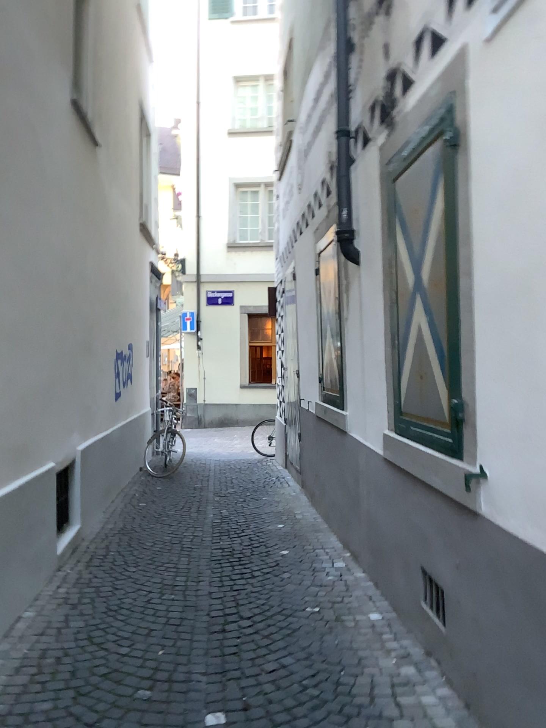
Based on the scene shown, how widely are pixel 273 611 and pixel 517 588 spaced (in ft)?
5.94

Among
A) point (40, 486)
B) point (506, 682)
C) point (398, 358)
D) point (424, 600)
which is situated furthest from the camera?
point (40, 486)

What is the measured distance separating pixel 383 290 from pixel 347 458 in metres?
1.54

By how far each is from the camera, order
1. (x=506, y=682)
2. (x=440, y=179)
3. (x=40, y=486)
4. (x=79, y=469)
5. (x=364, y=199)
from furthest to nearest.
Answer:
(x=79, y=469)
(x=364, y=199)
(x=40, y=486)
(x=440, y=179)
(x=506, y=682)

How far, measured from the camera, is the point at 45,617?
3.29 m

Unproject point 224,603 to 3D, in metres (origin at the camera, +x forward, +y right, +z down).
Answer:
(3.59, -0.28, 1.47)

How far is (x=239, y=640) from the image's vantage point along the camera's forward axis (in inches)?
122

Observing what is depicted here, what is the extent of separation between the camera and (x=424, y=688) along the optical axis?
258cm

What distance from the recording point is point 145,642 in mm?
3051

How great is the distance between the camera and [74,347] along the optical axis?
4645 millimetres

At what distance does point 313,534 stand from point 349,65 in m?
3.50

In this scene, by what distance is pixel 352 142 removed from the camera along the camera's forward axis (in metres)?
3.99

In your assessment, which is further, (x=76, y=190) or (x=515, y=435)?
(x=76, y=190)

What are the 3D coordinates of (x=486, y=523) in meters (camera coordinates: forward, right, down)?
(2.22, 0.79, 0.61)

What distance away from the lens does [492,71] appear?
2.14m

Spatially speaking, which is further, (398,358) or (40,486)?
(40,486)

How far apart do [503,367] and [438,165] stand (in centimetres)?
103

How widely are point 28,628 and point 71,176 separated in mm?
3126

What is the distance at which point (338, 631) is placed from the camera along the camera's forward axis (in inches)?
125

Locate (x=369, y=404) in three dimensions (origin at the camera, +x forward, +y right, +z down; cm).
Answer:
(397, 64, 31)

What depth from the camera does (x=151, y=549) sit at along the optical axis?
461 centimetres

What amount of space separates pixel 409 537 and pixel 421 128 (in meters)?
2.04

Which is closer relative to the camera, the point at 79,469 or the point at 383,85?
the point at 383,85
